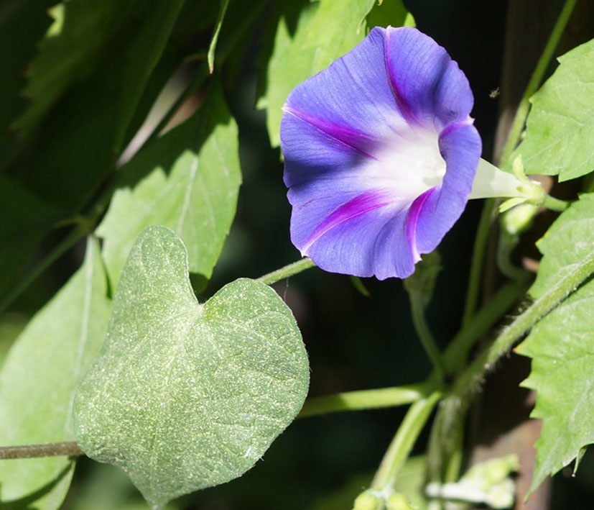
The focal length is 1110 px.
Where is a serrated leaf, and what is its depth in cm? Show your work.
Location: (179, 188)
Edges: (112, 283), (230, 116)
Span in the image = √((230 - 112)² + (283 - 116)²) = 204 px
Physical span ≈ 5.2 cm
Distance = focal length · physical span / span in the image = 1110 · 5.2 / 204 = 28.3 cm
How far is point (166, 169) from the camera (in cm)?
28.9
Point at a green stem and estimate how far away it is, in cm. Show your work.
Location: (365, 400)
Edges: (301, 410), (433, 388)
Span in the image = √((433 - 301)² + (410 - 388)²) = 134 px
Physical span ≈ 3.4 cm
Distance = focal length · physical span / span in the image = 1110 · 3.4 / 134 = 28.2 cm
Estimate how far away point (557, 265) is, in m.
0.246
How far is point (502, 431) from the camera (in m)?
0.291
